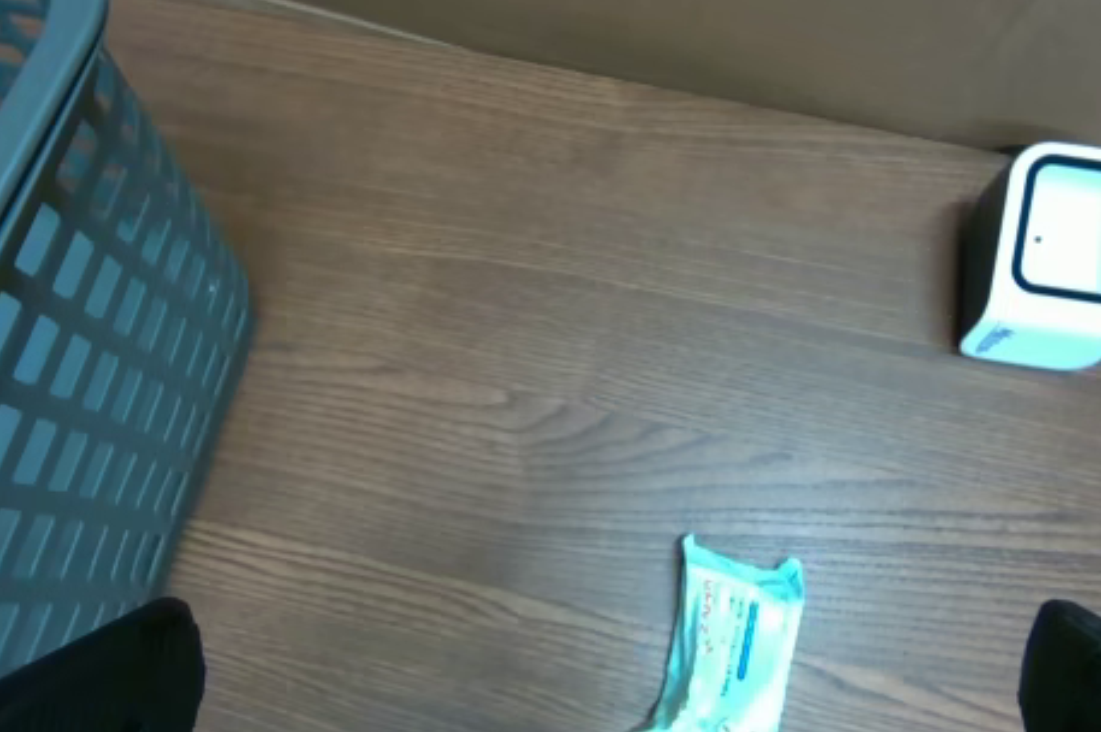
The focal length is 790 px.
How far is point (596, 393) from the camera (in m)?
0.516
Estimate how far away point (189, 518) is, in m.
0.490
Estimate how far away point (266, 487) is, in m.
0.496
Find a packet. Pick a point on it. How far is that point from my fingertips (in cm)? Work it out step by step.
Where the fingertips would meet: at (591, 646), depth ≈ 9.5 cm
Packet: at (709, 730), depth ≈ 43.0 cm
Forward = object depth − fingertip depth = 43.0 − 9.5 = 33.5 cm
Right of the fingertips ≈ 6.1 cm
Down from the fingertips ≈ 16.5 cm
Total distance = √(forward² + right² + down²) = √(33.5² + 6.1² + 16.5²) = 37.8 cm
